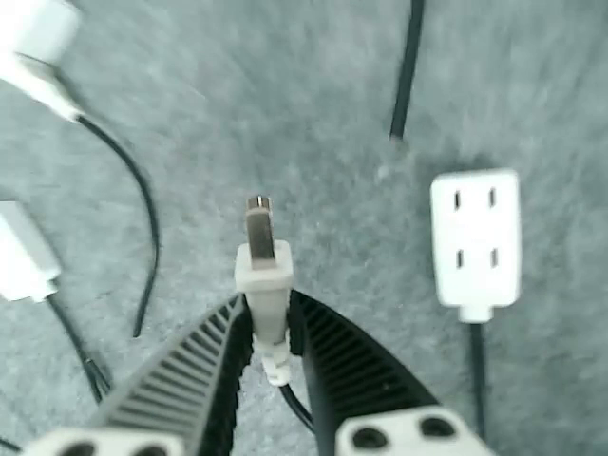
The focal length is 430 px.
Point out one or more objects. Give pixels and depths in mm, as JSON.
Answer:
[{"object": "held plug", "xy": [261, 261], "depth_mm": 113}, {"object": "double outlet", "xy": [475, 237], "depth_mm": 160}]

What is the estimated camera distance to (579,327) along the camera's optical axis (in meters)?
0.173

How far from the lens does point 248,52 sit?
19.3 cm

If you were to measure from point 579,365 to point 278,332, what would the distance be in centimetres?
13.2

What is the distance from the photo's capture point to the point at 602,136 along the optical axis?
162 millimetres

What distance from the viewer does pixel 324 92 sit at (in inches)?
7.31

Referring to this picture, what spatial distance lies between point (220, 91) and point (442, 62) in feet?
0.320

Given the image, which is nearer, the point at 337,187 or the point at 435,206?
the point at 435,206

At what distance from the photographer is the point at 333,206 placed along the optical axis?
0.628 ft

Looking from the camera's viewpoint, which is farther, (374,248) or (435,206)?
(374,248)

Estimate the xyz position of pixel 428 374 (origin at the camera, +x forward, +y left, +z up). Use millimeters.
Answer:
(190, -56, -64)

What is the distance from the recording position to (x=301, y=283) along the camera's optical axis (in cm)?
20.0

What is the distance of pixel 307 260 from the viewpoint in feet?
0.649

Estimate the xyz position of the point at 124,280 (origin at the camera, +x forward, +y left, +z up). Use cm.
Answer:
(22.8, 9.4, -2.7)

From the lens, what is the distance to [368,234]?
0.189 metres

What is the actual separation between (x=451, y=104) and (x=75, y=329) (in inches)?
8.87

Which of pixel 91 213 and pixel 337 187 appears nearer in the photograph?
pixel 337 187
